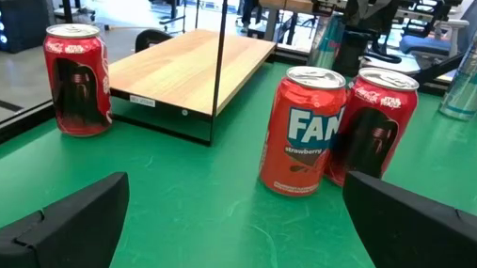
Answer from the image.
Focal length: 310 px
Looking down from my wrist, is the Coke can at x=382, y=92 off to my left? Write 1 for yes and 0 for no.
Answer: 0
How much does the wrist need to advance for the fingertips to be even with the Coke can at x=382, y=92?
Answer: About 7.2in.
